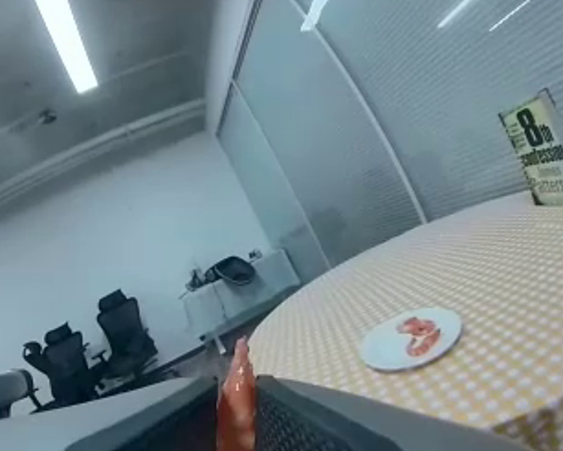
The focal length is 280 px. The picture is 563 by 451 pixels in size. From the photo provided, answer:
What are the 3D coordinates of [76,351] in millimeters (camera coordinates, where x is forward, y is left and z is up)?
(2012, 1897, -1182)

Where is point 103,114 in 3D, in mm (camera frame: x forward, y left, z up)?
(2866, 2133, 1410)

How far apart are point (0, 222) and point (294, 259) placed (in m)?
3.697

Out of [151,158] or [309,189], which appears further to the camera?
[151,158]

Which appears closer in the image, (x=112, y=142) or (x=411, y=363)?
(x=411, y=363)

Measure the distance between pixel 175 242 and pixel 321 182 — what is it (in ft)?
6.352

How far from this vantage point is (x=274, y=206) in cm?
276.0

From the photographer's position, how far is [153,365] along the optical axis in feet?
8.795

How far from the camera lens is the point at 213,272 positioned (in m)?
2.723

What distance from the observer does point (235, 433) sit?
3.66 inches

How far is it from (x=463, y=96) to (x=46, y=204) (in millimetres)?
3956

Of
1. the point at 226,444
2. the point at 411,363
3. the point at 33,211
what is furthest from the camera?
the point at 33,211

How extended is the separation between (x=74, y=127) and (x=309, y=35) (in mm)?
3005

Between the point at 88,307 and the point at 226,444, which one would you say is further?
the point at 88,307

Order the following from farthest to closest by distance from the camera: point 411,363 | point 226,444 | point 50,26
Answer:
1. point 50,26
2. point 411,363
3. point 226,444

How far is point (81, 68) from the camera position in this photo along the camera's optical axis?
5.620ft

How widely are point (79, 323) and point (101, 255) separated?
0.852 metres

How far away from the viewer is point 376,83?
1214 millimetres

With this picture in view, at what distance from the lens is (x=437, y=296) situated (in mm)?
477

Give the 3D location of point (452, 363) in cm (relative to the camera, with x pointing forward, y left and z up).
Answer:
(29.3, -21.0, -16.1)

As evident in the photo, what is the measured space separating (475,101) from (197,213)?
9.374ft

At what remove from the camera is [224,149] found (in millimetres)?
3262

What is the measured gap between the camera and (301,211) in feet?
7.632
